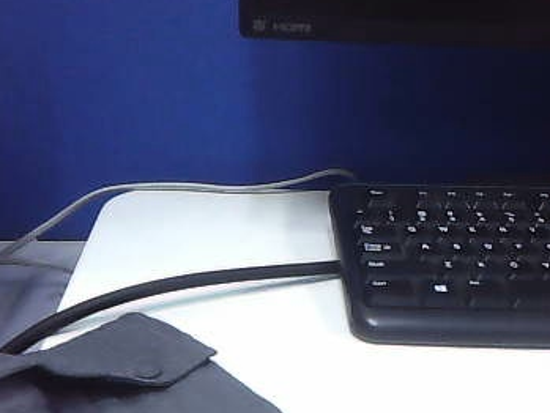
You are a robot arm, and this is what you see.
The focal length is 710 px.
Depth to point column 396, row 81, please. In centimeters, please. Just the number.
55.3

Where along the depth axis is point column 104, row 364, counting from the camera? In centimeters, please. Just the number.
31.5

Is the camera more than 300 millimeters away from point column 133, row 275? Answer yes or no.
Yes

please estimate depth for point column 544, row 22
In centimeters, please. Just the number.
41.4

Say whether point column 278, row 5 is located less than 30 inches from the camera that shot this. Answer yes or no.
Yes

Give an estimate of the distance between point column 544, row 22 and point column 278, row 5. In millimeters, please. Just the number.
155

